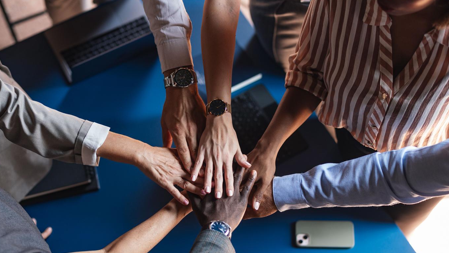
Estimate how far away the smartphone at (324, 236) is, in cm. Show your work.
Edges: (293, 233), (354, 234)
Real size parallel to the image plane ~ 21.2 cm
Size in pixels = sqrt((354 - 293)**2 + (234 - 233)**2) = 61 px
Focal length ~ 440 px
Distance = focal length * real size / size in pixels = 440 * 21.2 / 61 = 152.9 cm
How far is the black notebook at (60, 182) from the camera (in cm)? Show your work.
Edges: (21, 201), (99, 185)
Real size parallel to the image plane ~ 30.7 cm
Size in pixels = sqrt((99 - 21)**2 + (201 - 185)**2) = 80 px
Distance = focal length * real size / size in pixels = 440 * 30.7 / 80 = 168.8 cm
